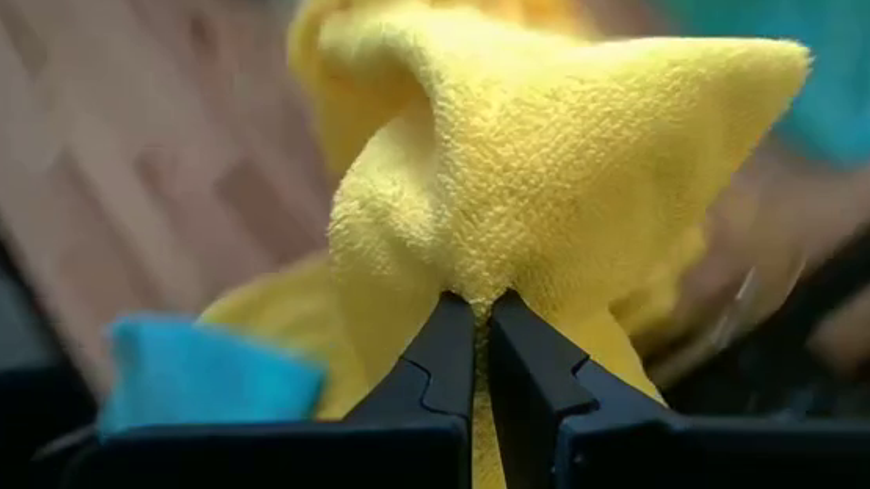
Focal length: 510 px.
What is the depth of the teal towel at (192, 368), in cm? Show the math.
Real span ~ 12.2 cm
Endpoints: (118, 375), (302, 359)
Span in pixels = sqrt((302 - 118)**2 + (375 - 359)**2) = 185 px
Depth = focal length * real span / span in pixels = 510 * 12.2 / 185 = 33.6 cm
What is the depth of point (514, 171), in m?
0.105
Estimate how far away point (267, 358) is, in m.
0.352
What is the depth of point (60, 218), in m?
0.421
